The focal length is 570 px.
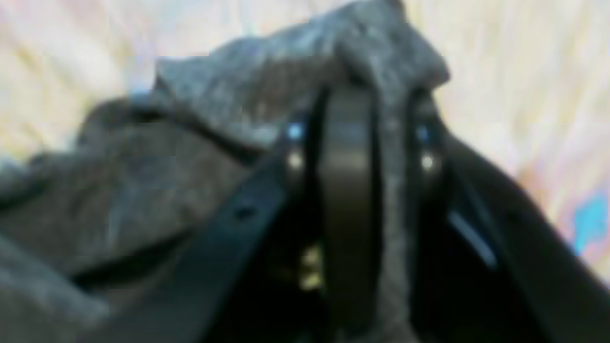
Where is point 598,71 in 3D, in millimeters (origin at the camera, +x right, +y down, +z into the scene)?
(109, -37, 199)

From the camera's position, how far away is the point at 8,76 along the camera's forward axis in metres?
0.225

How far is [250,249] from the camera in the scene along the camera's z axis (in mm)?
79

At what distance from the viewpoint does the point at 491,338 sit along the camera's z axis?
0.077 m

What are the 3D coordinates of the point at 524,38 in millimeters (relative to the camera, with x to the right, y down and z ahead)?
(83, -50, 206)

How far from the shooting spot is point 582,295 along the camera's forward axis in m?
0.065

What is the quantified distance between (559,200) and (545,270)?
0.131m

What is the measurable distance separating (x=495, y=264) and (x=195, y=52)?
16.8 centimetres

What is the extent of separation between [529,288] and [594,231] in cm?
13.7

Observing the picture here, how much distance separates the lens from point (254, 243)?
81 millimetres

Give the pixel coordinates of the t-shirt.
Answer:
[294,71]

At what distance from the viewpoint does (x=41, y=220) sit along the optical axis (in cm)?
17.8

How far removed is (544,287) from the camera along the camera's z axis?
0.067m

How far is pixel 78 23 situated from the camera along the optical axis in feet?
0.749

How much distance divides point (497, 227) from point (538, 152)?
12.8 cm
